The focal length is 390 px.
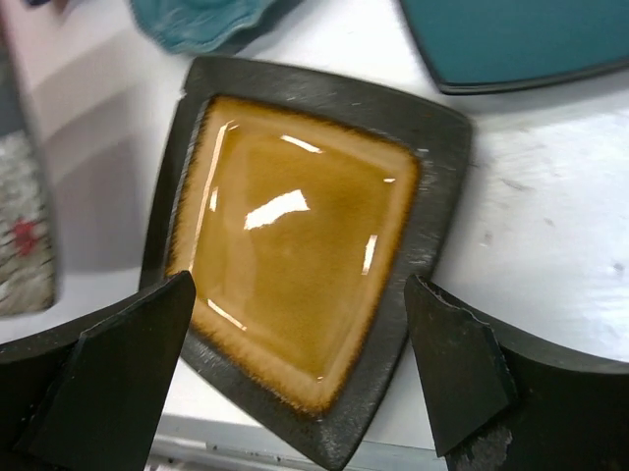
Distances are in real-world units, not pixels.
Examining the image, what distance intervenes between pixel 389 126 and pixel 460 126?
0.107 feet

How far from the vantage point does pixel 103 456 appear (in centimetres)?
8.8

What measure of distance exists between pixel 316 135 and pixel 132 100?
0.20 meters

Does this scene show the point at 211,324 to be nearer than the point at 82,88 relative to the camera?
Yes

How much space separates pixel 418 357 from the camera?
13.5 cm

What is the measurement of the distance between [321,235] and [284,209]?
1.19 inches

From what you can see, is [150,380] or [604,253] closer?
[150,380]

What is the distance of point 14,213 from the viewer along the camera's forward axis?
0.785 ft

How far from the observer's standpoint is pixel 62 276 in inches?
15.93

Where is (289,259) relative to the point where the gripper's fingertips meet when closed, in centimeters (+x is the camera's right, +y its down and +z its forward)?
(-0.9, -0.6, 8.3)

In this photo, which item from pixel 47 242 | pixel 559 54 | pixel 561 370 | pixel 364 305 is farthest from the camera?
pixel 47 242

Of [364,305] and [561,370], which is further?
[364,305]

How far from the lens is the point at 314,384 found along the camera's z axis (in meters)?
0.22

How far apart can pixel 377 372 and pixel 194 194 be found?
0.548 ft

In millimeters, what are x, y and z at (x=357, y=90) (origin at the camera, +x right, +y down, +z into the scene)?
(20, -73, 185)

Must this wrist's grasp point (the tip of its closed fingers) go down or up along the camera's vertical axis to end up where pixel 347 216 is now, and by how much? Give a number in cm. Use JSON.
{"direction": "up", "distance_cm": 3.0}

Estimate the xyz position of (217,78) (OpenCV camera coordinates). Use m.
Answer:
(-0.059, -0.100, 0.234)

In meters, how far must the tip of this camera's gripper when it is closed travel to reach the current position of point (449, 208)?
0.07

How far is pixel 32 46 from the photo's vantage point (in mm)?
416

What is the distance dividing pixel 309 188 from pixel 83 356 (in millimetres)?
159

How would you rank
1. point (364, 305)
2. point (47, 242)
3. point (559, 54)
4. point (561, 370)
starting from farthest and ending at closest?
point (47, 242), point (364, 305), point (559, 54), point (561, 370)

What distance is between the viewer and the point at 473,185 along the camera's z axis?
0.18m

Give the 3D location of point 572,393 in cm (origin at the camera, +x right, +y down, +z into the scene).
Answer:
(3.8, 2.3, 5.6)

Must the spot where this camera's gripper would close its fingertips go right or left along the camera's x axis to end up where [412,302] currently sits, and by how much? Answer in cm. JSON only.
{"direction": "right", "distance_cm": 4.3}

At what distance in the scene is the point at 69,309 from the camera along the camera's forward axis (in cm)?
40.0

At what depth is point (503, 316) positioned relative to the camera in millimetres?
176

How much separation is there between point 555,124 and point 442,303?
106 millimetres
